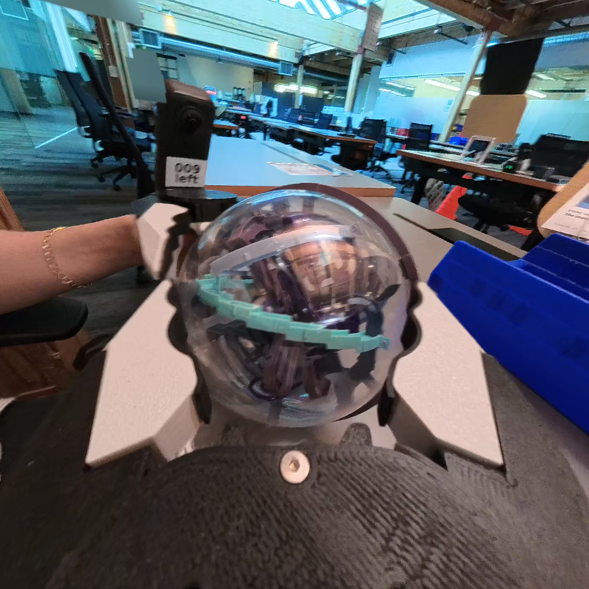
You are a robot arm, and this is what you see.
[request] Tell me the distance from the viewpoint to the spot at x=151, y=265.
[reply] It's about 13.0 cm away.
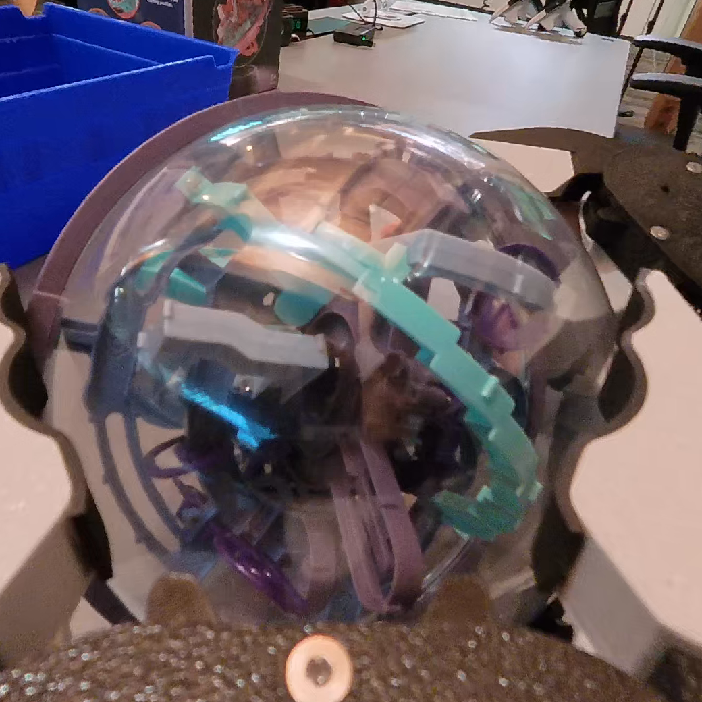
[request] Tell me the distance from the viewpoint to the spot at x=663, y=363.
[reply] It's about 9.7 cm away.
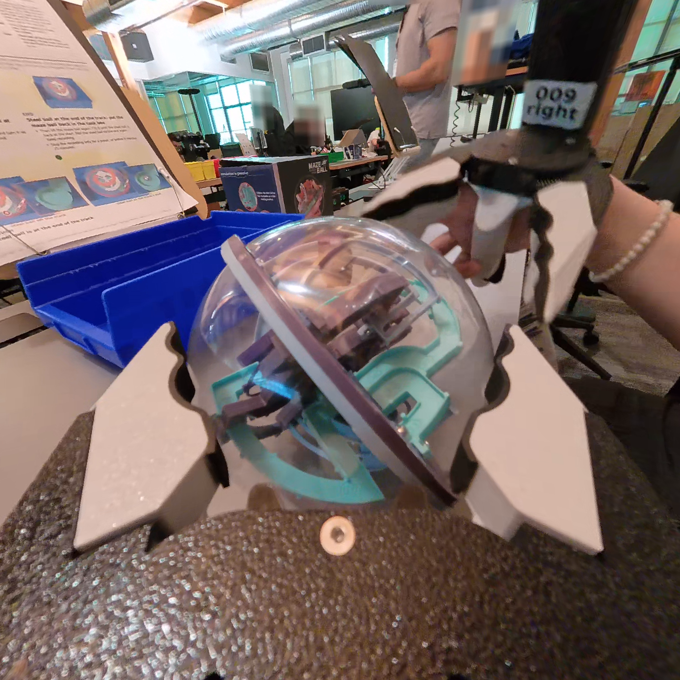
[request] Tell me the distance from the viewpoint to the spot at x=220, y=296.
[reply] It's about 11.8 cm away.
